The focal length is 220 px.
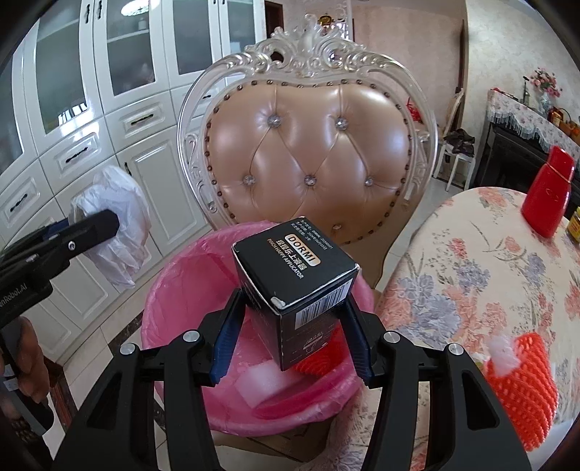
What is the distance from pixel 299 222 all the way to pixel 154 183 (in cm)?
121.6

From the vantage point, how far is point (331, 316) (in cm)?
9.9

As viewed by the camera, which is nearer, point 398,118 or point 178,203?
point 398,118

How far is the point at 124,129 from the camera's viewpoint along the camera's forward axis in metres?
0.747

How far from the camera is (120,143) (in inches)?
29.89

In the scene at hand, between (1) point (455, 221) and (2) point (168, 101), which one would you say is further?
(2) point (168, 101)

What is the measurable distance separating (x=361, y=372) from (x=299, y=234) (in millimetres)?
62

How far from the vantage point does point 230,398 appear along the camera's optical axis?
267mm

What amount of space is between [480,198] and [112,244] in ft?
2.165

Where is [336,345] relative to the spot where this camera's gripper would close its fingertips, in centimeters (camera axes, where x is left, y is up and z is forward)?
(-5.8, -10.2, 13.6)

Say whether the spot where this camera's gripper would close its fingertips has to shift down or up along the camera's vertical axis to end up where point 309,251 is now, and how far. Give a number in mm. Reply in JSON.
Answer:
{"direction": "up", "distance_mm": 32}

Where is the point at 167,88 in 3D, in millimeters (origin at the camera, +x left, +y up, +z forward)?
(640, 776, 824)

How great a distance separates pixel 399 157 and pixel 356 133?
0.340 ft

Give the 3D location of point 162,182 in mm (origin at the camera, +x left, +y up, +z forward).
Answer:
(711, 315, 1062)

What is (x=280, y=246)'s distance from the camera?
9.0 centimetres

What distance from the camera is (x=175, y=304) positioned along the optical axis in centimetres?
23.9

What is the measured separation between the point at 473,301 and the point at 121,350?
1.147 feet

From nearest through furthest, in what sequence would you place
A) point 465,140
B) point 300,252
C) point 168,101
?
point 300,252 < point 168,101 < point 465,140

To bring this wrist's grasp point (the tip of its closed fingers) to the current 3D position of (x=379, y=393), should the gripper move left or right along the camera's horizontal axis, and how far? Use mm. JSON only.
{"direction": "right", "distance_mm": 82}

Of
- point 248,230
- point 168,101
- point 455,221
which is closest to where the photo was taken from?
point 248,230

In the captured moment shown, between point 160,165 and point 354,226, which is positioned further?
point 160,165

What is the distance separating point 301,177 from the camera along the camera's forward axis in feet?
1.360

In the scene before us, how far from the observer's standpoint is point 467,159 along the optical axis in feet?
5.207

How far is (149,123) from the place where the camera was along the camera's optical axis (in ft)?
2.773

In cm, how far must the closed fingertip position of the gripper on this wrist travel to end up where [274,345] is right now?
3.8

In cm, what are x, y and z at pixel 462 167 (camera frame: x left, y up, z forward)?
(-182.7, 77.4, 178.7)

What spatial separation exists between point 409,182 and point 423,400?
411 mm
